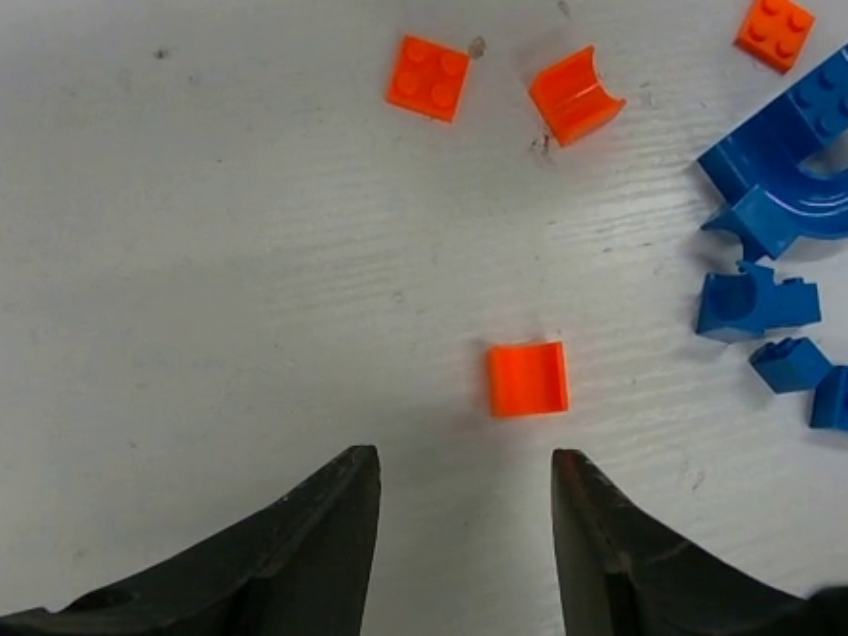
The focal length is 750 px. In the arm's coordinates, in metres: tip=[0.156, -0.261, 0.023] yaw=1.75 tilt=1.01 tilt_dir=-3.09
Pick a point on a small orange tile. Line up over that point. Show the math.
Small orange tile: pixel (526, 372)
Spot straight below the gripper: (462, 465)
Error right in the picture ≈ 0.013 m
Error up in the picture ≈ 0.021 m
Picture right, in the arm's axes = (cos(yaw), sin(yaw)) = (cos(1.75), sin(1.75)) = (-0.178, 0.984)
Picture up, in the arm's axes = (-sin(yaw), cos(yaw)) = (-0.984, -0.178)
Move = error right × picture right + error up × picture up = 0.013 × (-0.178, 0.984) + 0.021 × (-0.984, -0.178) = (-0.023, 0.009) m
Target = tip + move = (0.156, -0.261) + (-0.023, 0.009) = (0.133, -0.252) m
Length of the move = √((-0.023)² + 0.009²) = 0.025 m
Lined up to begin with (within 0.02 m)? 0.025 ≥ 0.02, so no
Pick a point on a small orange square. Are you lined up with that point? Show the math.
Small orange square: pixel (429, 73)
Spot straight below the gripper: (462, 465)
Error right in the picture ≈ -0.008 m
Error up in the picture ≈ 0.090 m
Picture right, in the arm's axes = (cos(yaw), sin(yaw)) = (cos(1.75), sin(1.75)) = (-0.178, 0.984)
Picture up, in the arm's axes = (-sin(yaw), cos(yaw)) = (-0.984, -0.178)
Move = error right × picture right + error up × picture up = -0.008 × (-0.178, 0.984) + 0.090 × (-0.984, -0.178) = (-0.087, -0.024) m
Target = tip + move = (0.156, -0.261) + (-0.087, -0.024) = (0.069, -0.285) m
Length of the move = √((-0.087)² + (-0.024)²) = 0.090 m
Lined up (within 0.02 m)? 0.090 ≥ 0.02, so no
